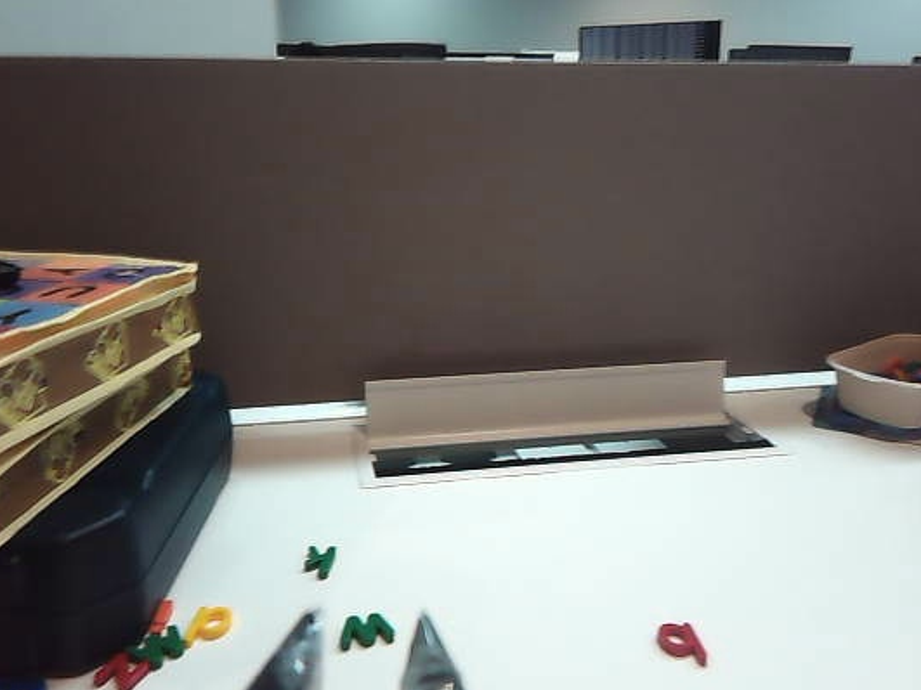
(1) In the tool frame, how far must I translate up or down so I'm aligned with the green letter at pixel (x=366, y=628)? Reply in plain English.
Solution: Move the gripper 31 centimetres down.
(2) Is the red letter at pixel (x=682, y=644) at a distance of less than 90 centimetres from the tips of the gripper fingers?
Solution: yes
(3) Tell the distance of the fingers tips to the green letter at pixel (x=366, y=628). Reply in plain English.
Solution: My estimate: 41 centimetres.
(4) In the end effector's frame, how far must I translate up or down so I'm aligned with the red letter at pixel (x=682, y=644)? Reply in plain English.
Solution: The gripper should go 30 centimetres down.
